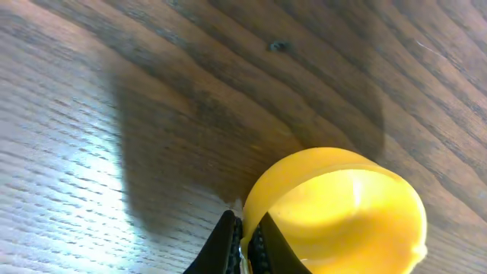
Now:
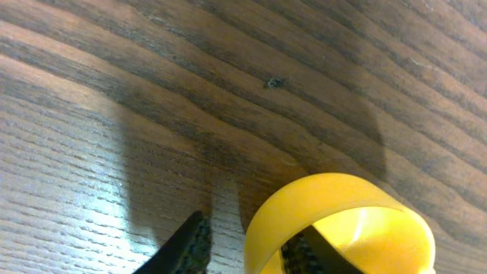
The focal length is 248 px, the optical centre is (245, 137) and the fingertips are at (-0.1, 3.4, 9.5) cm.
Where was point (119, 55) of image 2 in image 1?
out of view
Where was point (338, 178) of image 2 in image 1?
[331, 151]
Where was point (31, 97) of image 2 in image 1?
[7, 28]
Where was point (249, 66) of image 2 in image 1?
[254, 25]
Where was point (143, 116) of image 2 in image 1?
[135, 65]
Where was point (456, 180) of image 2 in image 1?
[437, 165]
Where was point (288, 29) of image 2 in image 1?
out of view
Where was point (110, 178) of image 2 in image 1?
[95, 129]
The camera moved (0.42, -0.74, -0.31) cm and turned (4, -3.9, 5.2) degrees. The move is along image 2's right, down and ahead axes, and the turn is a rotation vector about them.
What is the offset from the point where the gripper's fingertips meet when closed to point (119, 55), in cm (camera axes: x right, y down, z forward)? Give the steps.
Match in image 1: out of view, so can't triangulate
Depth by eye ≈ 8.4 cm
Right of the camera = (x - centre x) · depth / focal length = (119 - 245) · 8.4 / 248 = -4.3 cm
Down from the camera = (y - centre y) · depth / focal length = (55 - 137) · 8.4 / 248 = -2.8 cm
From the fingertips = (right, down, depth) - fingertips = (-4.3, -2.8, 8.4) - (-0.1, 3.4, 9.5) = (-4.2, -6.2, -1.1) cm
Between the fingers? no
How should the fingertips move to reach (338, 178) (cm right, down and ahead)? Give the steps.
Match in image 1: (331, 151)
Lens distortion: small
With the camera's turn undone = (331, 151) rotated by (-4, 3.9, -5.2) degrees = (353, 160)
Shift in y = 160 - 178 = -18 px
Pixels from centre = 160 - 137 = 23 px
Depth = (focal length · move down - pixels from centre · move ahead) / shift = (248 · (-0.74) - 23 · (-0.31)) / (-18) = (-183.52 - (-7.13)) / (-18) = -176.39 / (-18) = 9.8 cm
Right of the camera = (x - centre x) · depth / focal length = (338 - 245) · 9.8 / 248 = 3.7 cm
Down from the camera = (y - centre y) · depth / focal length = (178 - 137) · 9.8 / 248 = 1.6 cm
From the fingertips = (right, down, depth) - fingertips = (3.7, 1.6, 9.8) - (-0.1, 3.4, 9.5) = (3.8, -1.8, 0.3) cm
Between the fingers? maybe
